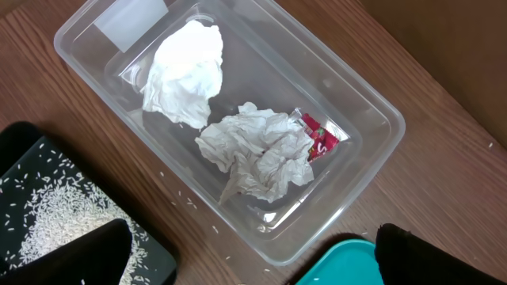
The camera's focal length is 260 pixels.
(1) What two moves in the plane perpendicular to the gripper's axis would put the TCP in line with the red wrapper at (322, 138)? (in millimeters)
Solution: right 79 mm, then down 55 mm
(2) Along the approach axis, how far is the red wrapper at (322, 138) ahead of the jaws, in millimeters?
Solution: approximately 201 mm
